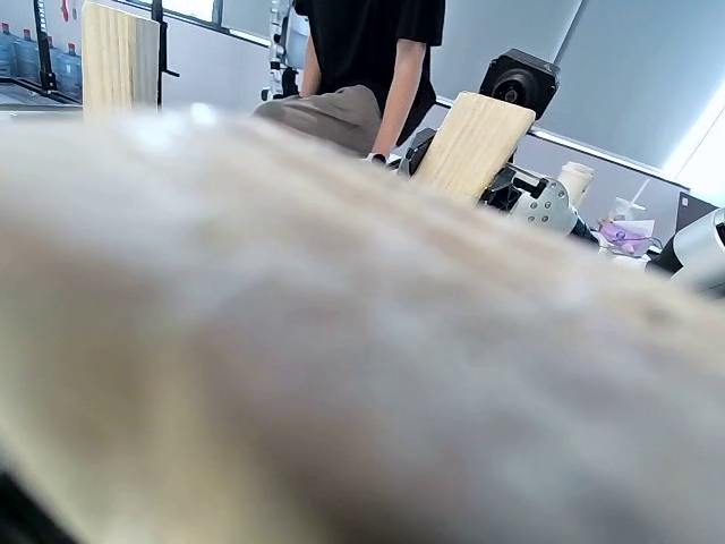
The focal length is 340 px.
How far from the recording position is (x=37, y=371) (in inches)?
2.86

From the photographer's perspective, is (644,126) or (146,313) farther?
(644,126)

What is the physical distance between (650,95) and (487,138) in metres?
2.67

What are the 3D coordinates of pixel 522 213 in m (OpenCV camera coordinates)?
(0.135, -0.070, 0.290)

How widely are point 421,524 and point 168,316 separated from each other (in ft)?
0.21

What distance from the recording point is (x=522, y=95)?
18.6 cm

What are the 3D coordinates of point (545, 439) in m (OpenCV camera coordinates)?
(0.039, 0.030, 0.073)

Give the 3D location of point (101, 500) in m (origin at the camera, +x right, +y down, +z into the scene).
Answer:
(-0.055, 0.043, 0.071)

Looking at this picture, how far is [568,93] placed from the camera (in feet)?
6.93

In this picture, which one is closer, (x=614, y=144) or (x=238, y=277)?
(x=238, y=277)

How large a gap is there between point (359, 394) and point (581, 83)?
8.943 ft

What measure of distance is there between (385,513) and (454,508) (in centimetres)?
1.2

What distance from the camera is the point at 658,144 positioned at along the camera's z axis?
206.2 cm

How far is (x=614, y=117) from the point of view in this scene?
81.94 inches

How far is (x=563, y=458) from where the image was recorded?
71 mm

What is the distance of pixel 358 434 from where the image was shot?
6.5 cm

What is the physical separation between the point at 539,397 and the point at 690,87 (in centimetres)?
282.3

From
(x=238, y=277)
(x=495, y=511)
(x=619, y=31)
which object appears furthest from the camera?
(x=619, y=31)

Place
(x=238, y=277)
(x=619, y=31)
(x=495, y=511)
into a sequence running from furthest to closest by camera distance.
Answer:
(x=619, y=31) → (x=238, y=277) → (x=495, y=511)

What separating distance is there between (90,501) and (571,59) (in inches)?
108.81

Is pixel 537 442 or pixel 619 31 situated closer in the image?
pixel 537 442

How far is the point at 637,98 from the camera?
6.569 feet

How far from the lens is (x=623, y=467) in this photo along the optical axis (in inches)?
2.83
